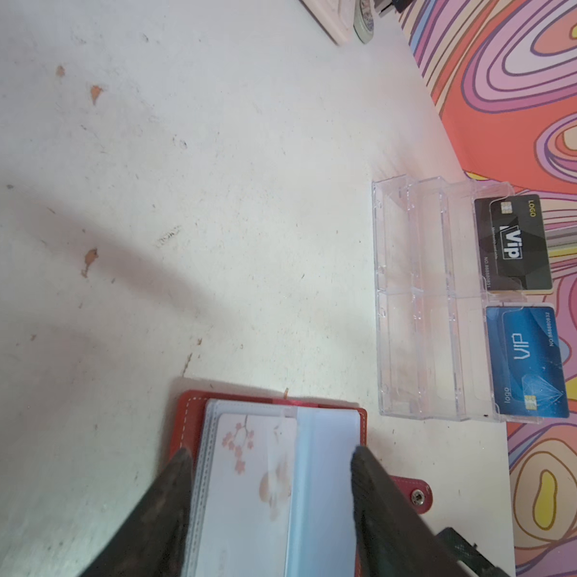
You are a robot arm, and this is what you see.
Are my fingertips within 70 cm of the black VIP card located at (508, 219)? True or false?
True
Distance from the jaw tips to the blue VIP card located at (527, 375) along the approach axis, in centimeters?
That'd be 14.9 cm.
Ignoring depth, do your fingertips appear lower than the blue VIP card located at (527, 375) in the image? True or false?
True.
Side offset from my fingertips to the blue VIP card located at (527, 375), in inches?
Roughly 8.6 in right for the blue VIP card located at (527, 375).
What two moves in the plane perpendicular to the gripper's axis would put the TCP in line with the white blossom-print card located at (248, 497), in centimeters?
The in-plane displacement from the gripper axis to the white blossom-print card located at (248, 497) amounts to 1.0 cm left and 5.8 cm down.
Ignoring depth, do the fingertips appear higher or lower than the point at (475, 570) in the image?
The fingertips are higher in the image.
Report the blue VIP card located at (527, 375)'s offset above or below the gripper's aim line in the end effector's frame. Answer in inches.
The up/down offset of the blue VIP card located at (527, 375) from the tool axis, in gripper coordinates, is 4.0 in down.
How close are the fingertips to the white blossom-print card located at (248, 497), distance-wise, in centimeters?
Looks like 6.6 cm.
